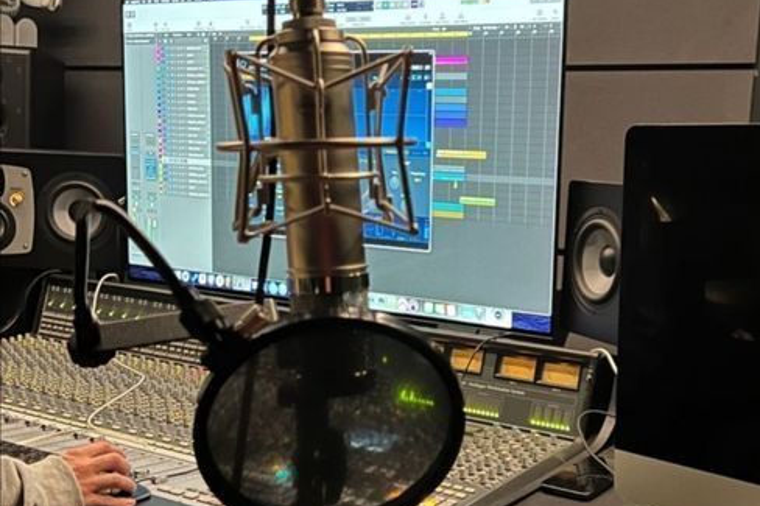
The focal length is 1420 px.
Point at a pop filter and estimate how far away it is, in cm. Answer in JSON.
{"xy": [327, 425], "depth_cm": 97.7}
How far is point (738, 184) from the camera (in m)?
1.379
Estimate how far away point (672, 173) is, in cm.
143.2
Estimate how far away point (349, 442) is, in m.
0.985
